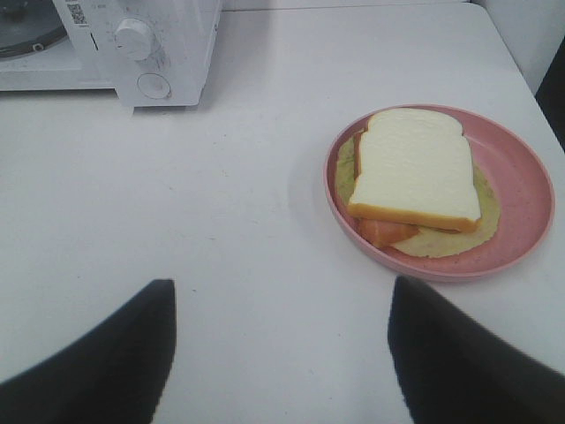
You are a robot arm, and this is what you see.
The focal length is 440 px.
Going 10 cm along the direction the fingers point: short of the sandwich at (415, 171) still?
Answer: Yes.
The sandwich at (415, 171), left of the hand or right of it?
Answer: Right.
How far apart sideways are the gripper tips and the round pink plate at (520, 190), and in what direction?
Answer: 0.235 m right.
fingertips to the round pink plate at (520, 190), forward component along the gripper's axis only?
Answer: 0.297 m.
